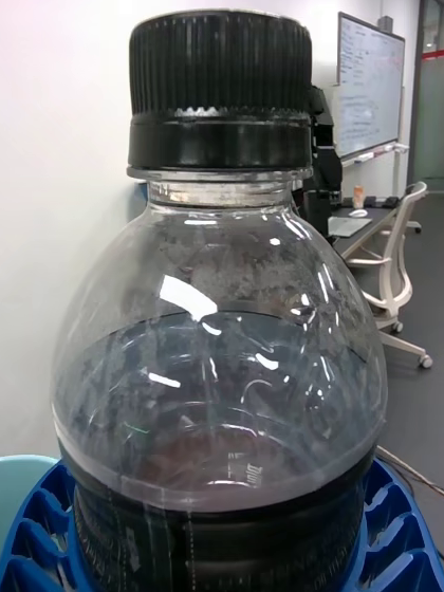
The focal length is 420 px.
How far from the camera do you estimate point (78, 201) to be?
1.614 m

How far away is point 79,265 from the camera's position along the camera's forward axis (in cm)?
165.4

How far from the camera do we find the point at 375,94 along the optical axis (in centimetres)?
341.5

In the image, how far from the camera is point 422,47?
212.74 inches

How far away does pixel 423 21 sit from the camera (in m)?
5.346

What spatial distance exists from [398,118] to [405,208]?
282.3cm

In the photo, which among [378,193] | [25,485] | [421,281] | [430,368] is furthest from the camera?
[378,193]

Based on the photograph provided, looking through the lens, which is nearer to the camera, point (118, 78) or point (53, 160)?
point (53, 160)

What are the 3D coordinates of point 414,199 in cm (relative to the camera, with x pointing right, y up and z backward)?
(82.1, 41.2, -178.0)

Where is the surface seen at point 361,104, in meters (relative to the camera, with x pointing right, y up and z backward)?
(1.043, 1.441, -3.144)

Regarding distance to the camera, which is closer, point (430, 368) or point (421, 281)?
point (430, 368)

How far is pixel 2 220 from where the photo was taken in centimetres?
138.0

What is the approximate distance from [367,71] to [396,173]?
158.7 centimetres

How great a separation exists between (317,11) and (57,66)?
2.391 metres

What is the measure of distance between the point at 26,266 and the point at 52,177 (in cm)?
34.2

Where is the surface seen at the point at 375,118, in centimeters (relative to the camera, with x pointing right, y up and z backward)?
(128.1, 147.6, -349.0)

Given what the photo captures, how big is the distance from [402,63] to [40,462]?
4.669 m

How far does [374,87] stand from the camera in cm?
336.2

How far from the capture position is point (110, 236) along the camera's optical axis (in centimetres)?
176.0

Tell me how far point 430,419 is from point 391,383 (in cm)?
29.1

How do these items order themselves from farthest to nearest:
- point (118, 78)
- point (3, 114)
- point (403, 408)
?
point (403, 408), point (118, 78), point (3, 114)

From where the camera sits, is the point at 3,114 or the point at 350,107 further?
the point at 350,107

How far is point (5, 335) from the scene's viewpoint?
1.439m
